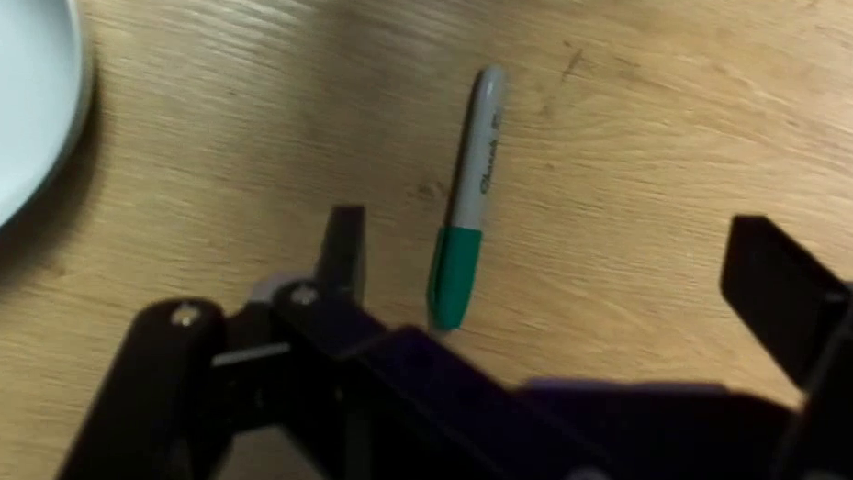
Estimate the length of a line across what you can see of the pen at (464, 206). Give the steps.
Actual size ≈ 13.9 cm
Opposite edges: (443, 329), (490, 65)
Size in pixels = √((490 − 443)² + (329 − 65)²) = 268 px
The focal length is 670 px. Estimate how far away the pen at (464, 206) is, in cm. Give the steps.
Distance from the camera = focal length × actual size ÷ size in pixels = 670 × 13.9 ÷ 268 = 34.8 cm
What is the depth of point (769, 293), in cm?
13.9
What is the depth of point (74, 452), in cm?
8.2
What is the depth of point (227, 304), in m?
0.332
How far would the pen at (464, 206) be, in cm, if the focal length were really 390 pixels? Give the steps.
Distance from the camera = focal length × actual size ÷ size in pixels = 390 × 13.9 ÷ 268 = 20.2 cm
